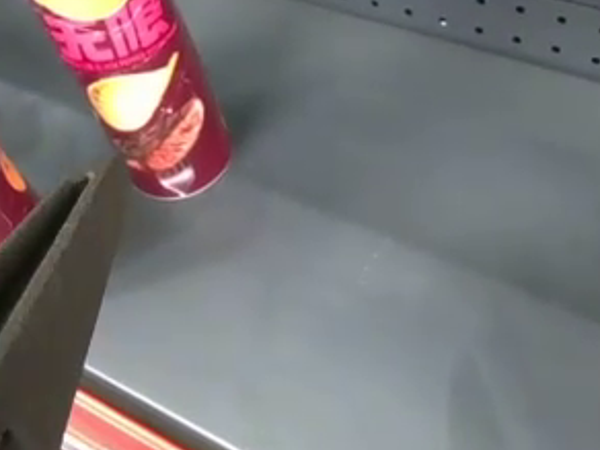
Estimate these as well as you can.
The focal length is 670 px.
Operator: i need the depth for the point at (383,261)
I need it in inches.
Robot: Approximately 13.7 in.
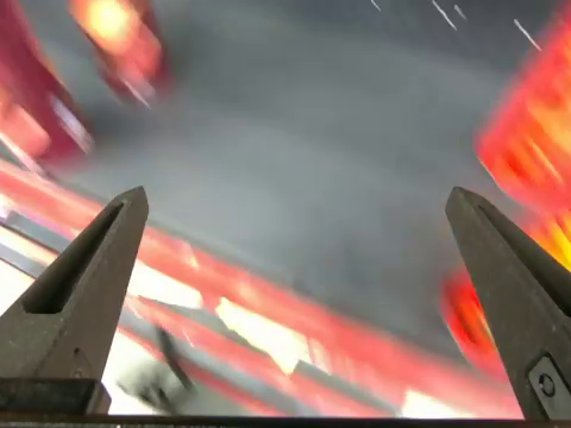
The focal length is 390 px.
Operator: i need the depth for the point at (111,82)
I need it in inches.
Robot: Approximately 13.9 in.
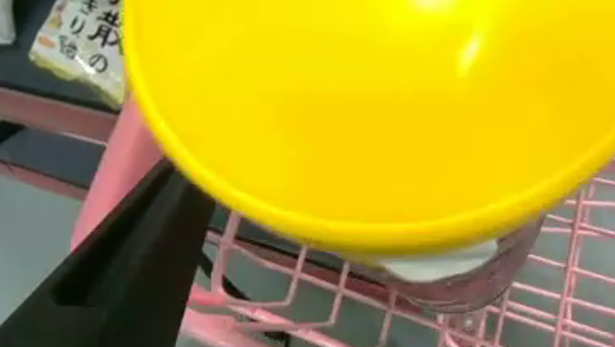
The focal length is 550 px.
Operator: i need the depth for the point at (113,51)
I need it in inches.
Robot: Approximately 19.8 in.
